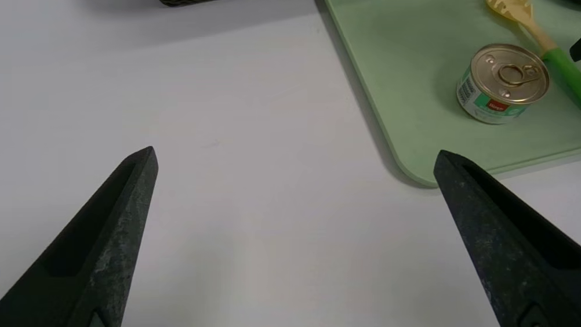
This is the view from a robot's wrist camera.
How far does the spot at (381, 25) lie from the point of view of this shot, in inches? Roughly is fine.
16 in
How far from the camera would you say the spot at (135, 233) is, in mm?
98 mm
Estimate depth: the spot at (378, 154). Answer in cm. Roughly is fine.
33 cm
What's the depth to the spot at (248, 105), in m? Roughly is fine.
0.35 m
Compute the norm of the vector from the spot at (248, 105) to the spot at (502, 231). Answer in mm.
284 mm
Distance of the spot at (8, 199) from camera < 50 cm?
yes
